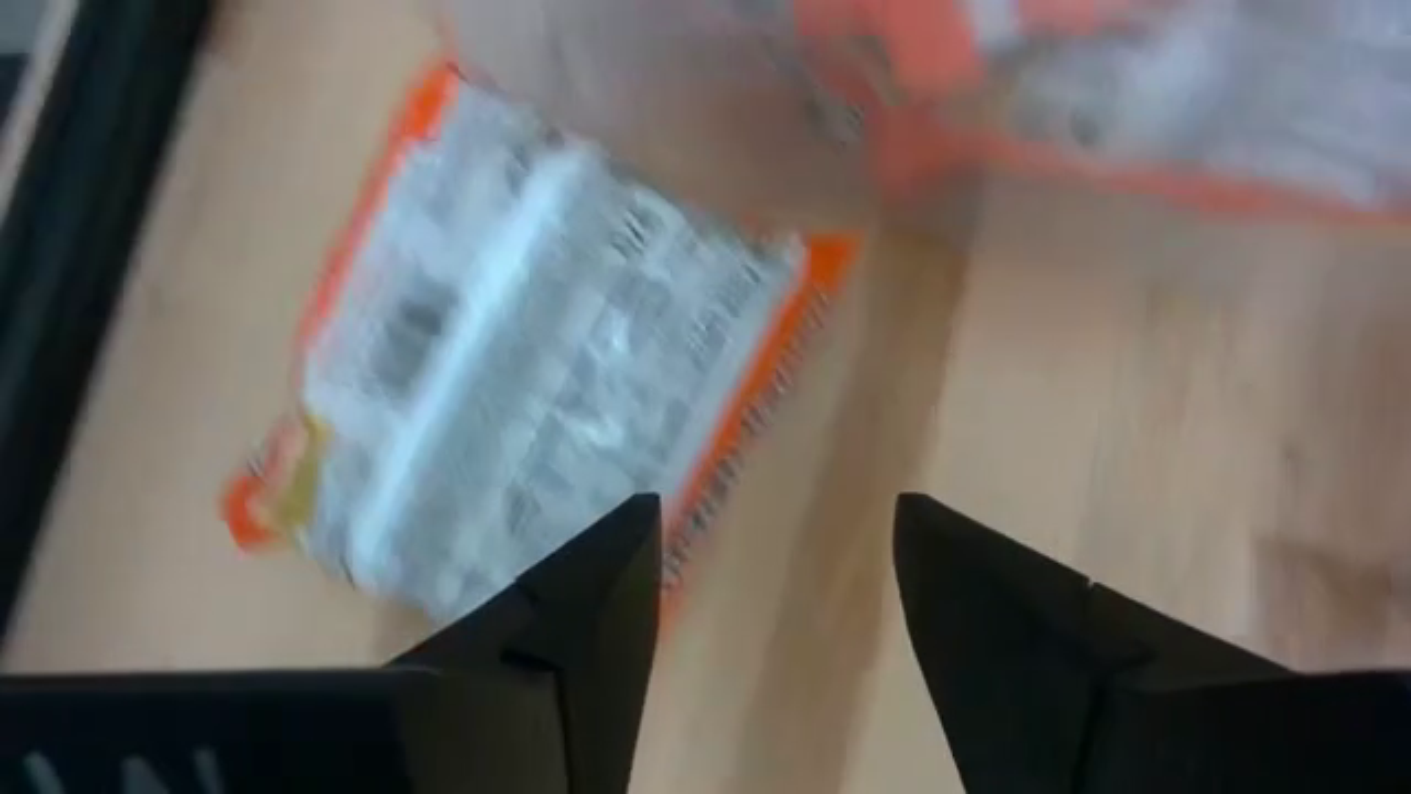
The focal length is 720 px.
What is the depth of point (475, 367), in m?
0.16
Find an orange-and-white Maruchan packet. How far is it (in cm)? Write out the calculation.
Pixel: (556, 334)
Edge pixels: (434, 616), (628, 176)
Size in the image = sqrt((628 - 434)^2 + (616 - 176)^2) = 481 px
Physical size: about 10.9 cm
Distance from the camera = focal length * physical size / size in the image = 720 * 10.9 / 481 = 16.3 cm
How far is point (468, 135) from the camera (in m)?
0.17
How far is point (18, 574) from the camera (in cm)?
19.4
